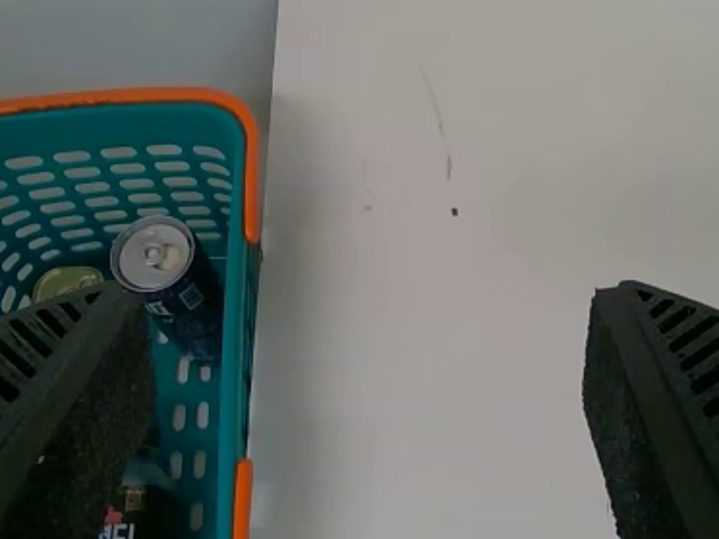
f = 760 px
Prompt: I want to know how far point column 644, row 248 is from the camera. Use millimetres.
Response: Roughly 472 mm

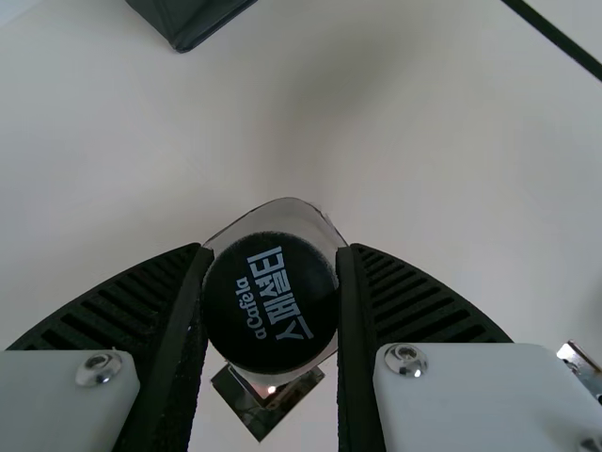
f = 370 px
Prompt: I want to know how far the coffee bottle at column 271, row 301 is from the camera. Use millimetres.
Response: Roughly 104 mm

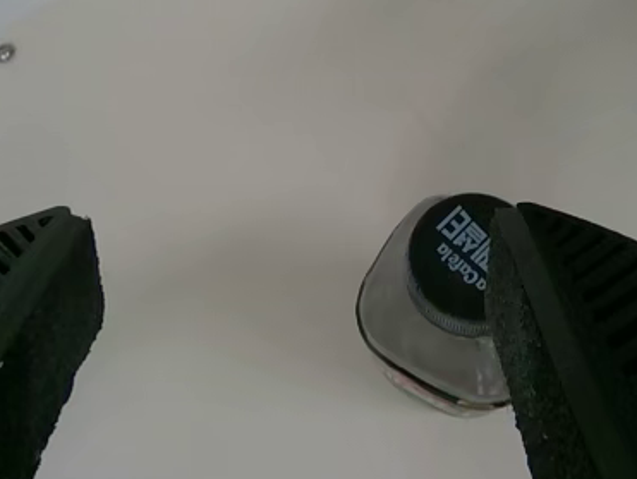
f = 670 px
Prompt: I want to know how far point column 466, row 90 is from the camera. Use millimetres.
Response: Roughly 386 mm

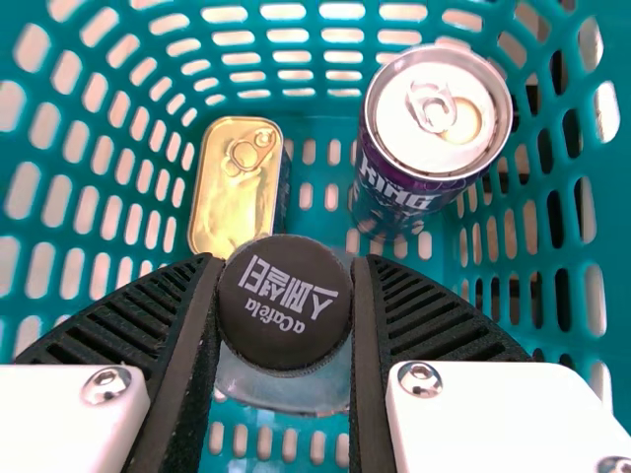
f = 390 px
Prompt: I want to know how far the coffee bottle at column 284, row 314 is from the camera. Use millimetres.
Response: Roughly 104 mm

